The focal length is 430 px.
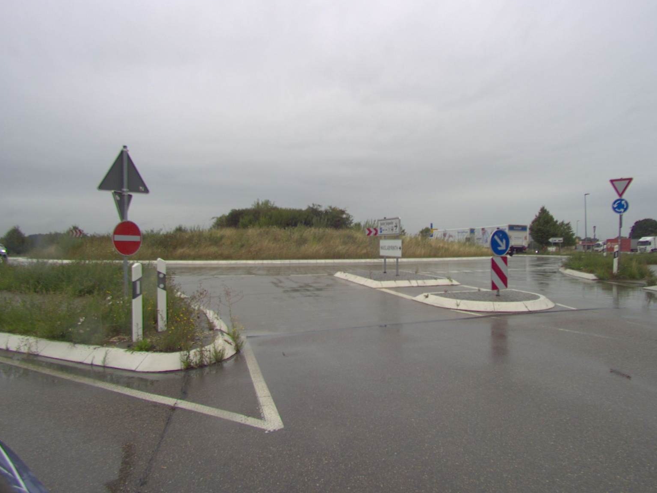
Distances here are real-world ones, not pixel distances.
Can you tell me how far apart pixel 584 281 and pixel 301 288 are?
38.3 feet

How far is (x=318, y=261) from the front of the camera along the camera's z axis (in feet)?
80.3

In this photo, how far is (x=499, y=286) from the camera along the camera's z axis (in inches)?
377

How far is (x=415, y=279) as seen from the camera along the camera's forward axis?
13.5 metres

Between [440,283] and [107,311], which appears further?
[440,283]

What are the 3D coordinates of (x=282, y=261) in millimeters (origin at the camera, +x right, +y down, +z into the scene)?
(-2603, 838, 24201)

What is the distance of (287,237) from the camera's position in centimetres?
2998

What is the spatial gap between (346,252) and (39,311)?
824 inches

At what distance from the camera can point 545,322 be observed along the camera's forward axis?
8907 mm

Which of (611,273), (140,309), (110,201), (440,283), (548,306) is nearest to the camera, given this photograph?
(140,309)

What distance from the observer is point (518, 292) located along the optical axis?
9964mm

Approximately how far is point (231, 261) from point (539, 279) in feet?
61.5

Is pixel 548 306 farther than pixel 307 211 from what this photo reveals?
No

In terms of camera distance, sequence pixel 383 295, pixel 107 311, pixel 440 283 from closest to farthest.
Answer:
pixel 107 311, pixel 383 295, pixel 440 283

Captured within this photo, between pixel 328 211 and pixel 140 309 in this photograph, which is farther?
pixel 328 211

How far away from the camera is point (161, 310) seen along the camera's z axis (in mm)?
6533

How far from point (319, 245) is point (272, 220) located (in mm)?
15631

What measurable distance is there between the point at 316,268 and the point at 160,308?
1940cm

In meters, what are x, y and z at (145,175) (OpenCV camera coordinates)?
(-3.09, -1.16, 7.35)

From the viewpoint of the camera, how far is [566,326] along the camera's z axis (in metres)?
6.95

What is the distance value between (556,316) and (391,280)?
228 inches

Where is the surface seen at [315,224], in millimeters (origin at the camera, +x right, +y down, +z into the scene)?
(-1264, -2099, 41885)

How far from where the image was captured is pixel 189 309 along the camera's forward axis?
7.16m
